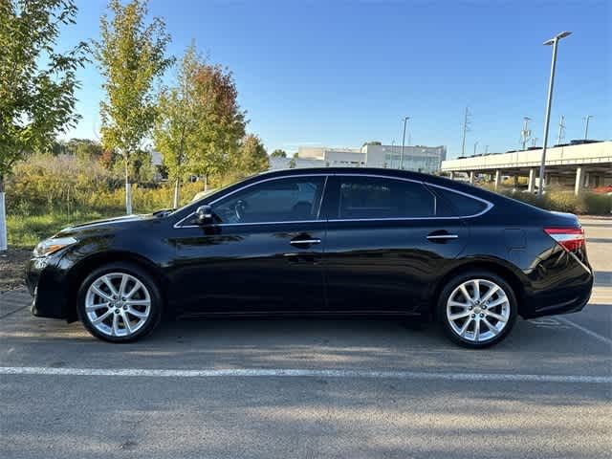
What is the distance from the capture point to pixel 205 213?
4.02m

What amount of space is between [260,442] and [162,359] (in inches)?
60.5

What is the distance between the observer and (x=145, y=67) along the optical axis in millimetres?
11227

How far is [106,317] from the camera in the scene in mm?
4152

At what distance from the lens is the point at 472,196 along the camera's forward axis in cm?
430

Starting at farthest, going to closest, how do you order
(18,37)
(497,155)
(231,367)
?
(497,155) > (18,37) > (231,367)

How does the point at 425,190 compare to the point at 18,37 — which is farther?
the point at 18,37

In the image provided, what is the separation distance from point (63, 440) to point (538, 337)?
14.5 ft

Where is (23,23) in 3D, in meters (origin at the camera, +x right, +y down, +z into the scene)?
(-4.27, -3.11, 6.62)

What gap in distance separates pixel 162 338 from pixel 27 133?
4.68 metres

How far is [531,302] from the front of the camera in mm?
4215

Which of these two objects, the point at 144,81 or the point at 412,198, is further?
the point at 144,81

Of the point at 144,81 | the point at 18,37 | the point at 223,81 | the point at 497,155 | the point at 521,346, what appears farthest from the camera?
the point at 497,155

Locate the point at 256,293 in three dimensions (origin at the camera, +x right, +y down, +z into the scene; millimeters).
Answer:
(-460, 594, 4098)

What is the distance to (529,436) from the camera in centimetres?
280

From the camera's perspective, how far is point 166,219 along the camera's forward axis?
13.6 feet

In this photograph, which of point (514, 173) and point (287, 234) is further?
point (514, 173)

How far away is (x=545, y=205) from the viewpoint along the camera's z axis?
23.9 m

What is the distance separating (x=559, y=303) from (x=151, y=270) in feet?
12.9

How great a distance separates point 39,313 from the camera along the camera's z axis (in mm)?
4129

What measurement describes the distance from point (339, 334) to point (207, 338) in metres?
1.34

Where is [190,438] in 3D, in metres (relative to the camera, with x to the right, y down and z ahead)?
(-0.71, 1.29, 2.70)

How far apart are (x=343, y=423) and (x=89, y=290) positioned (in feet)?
8.71
